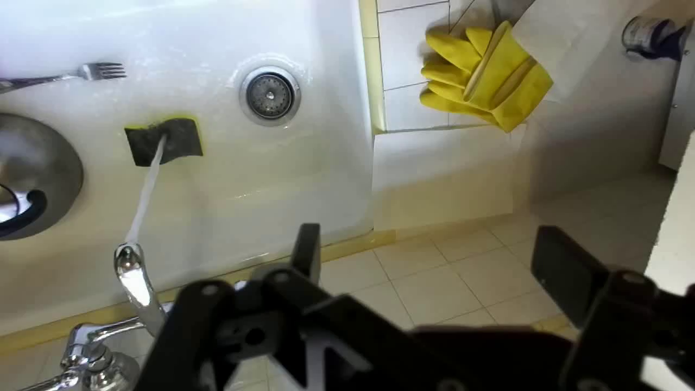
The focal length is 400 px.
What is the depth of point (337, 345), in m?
0.086
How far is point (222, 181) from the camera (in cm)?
78.8
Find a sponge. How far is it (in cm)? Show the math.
Location: (179, 128)
Edges: (130, 148), (198, 135)
Apparent size = sqrt((198 - 130)^2 + (148 - 135)^2) = 69 px
Actual size ≈ 11.5 cm
Depth = focal length * actual size / apparent size = 400 * 11.5 / 69 = 66.7 cm
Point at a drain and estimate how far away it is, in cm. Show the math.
Location: (269, 94)
Edges: (239, 96), (299, 96)
Apparent size = 299 - 239 = 60 px
Actual size ≈ 11.0 cm
Depth = focal length * actual size / apparent size = 400 * 11.0 / 60 = 73.3 cm
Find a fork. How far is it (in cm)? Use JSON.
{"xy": [93, 71], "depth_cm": 63.5}
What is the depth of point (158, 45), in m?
0.646
